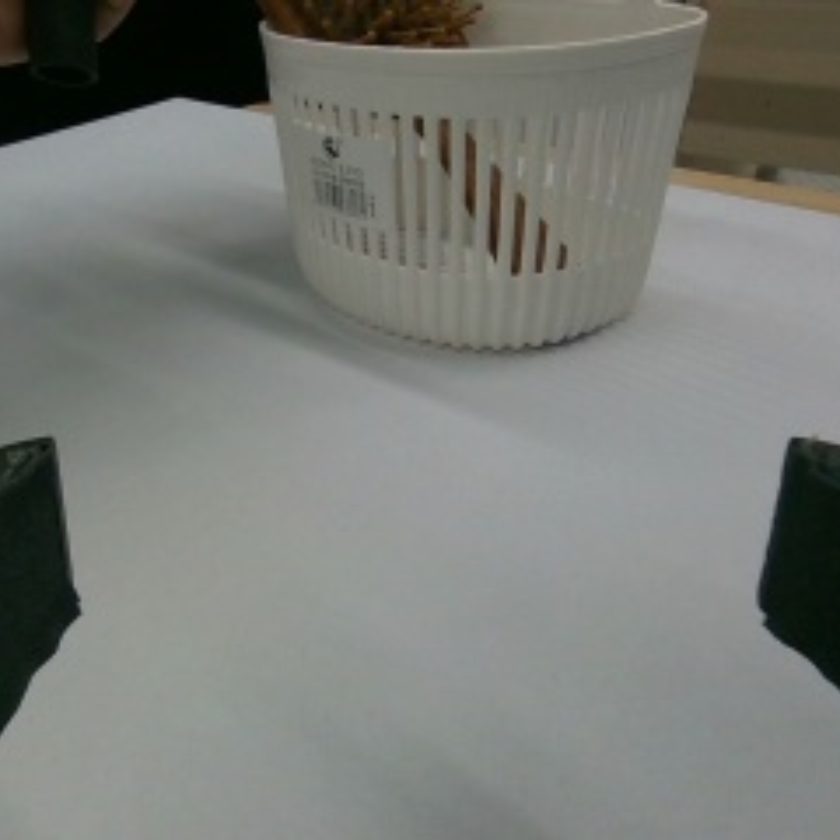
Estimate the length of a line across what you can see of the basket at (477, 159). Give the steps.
True size ≈ 13.4 cm
Edges: (285, 175), (666, 175)
Size in the image = 666 - 285 = 381 px
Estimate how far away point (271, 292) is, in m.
0.329
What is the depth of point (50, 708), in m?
0.164
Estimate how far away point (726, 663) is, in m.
0.163
